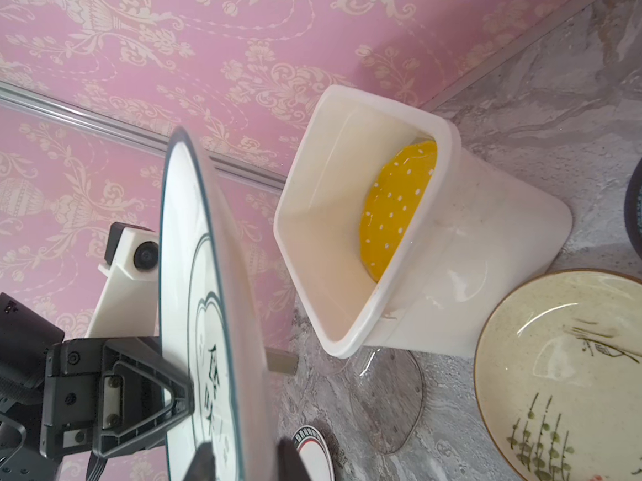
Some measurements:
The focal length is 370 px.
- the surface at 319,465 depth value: 659 millimeters
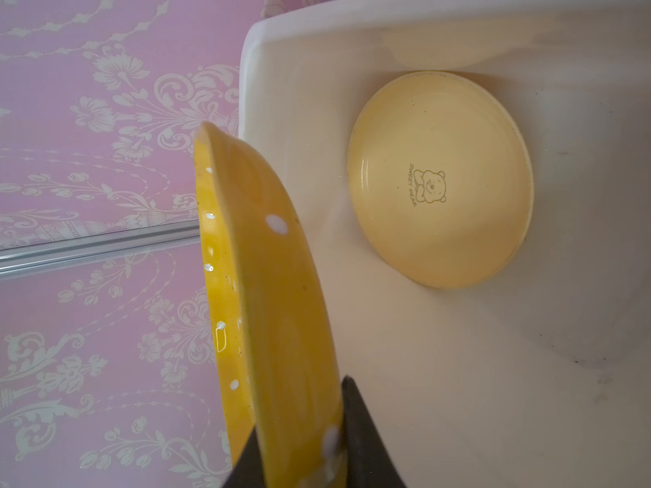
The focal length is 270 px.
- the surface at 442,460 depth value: 169 millimeters
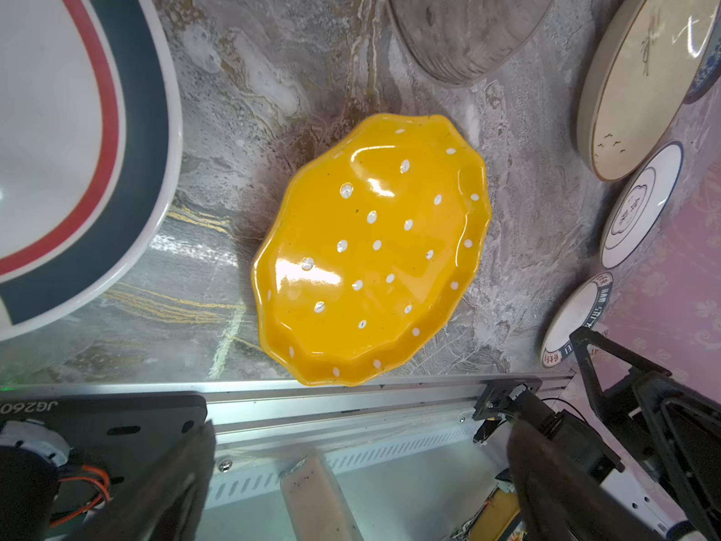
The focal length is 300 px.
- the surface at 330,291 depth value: 221 millimeters
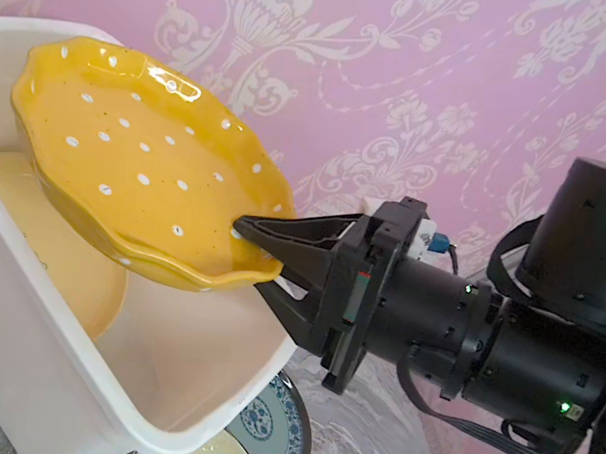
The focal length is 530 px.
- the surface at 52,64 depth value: 314 millimeters
